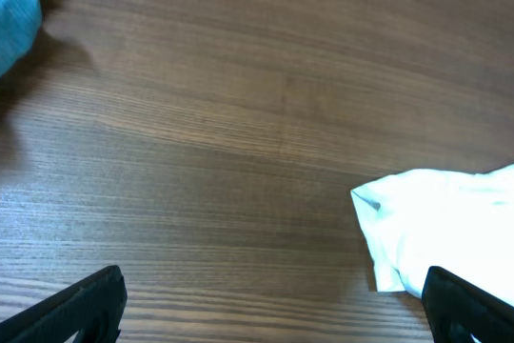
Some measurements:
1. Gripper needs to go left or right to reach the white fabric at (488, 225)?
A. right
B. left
A. right
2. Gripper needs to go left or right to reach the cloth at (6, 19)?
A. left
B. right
A. left
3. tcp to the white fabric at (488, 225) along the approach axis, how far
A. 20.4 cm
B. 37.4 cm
A. 20.4 cm
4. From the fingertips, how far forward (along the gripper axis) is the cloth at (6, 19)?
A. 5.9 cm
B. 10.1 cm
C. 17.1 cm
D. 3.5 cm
C. 17.1 cm
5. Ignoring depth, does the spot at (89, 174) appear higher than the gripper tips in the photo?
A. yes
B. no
A. yes
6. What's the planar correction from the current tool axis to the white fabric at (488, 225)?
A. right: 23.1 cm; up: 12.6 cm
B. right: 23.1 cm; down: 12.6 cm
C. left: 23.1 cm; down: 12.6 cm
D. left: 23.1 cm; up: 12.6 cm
B. right: 23.1 cm; down: 12.6 cm
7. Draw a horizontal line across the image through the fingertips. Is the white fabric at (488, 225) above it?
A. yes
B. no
A. yes
